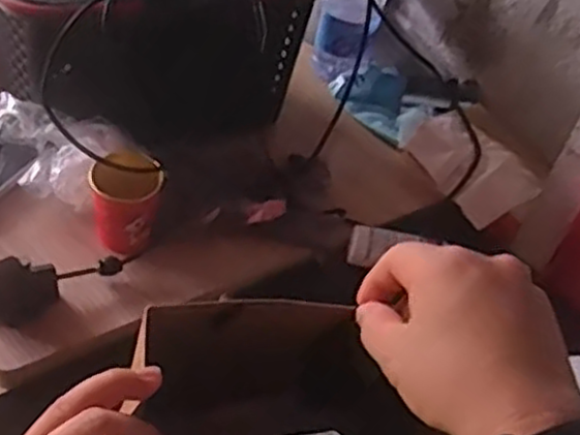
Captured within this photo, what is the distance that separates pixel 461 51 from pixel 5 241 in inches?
22.45

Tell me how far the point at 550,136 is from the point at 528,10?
136 mm

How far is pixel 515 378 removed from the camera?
0.917 feet

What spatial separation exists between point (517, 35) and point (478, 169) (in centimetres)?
15.5

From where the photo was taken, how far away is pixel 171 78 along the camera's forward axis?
79.3 cm

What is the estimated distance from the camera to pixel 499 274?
1.026ft

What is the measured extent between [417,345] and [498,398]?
4.1 centimetres

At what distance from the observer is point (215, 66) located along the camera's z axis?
2.588 ft

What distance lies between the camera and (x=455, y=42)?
97.0 centimetres

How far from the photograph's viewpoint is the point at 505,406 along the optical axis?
10.80 inches

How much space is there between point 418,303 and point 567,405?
69 millimetres

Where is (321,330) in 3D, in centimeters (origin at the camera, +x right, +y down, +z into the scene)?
(1.5, 5.9, 39.9)

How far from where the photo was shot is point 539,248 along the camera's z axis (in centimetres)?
82.0

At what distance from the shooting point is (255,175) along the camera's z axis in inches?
31.53

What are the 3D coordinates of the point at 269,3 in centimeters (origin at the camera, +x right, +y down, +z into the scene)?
(-2.5, -20.0, 77.0)

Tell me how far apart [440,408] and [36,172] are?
0.556 metres

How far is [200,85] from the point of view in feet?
2.601

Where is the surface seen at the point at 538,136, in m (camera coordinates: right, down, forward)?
(0.268, -0.083, 0.931)
